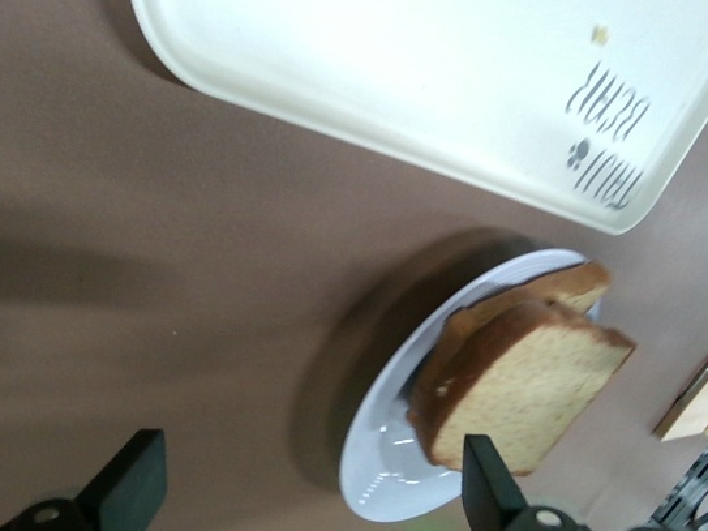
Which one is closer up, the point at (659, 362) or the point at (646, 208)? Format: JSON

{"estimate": "point at (646, 208)"}

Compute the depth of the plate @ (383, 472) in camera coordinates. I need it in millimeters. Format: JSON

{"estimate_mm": 332}

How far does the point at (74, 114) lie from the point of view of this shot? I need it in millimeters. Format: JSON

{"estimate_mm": 156}

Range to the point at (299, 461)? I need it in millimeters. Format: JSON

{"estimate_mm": 311}

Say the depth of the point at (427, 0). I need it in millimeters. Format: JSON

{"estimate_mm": 203}

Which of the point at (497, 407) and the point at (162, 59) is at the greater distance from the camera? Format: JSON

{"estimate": "point at (497, 407)"}

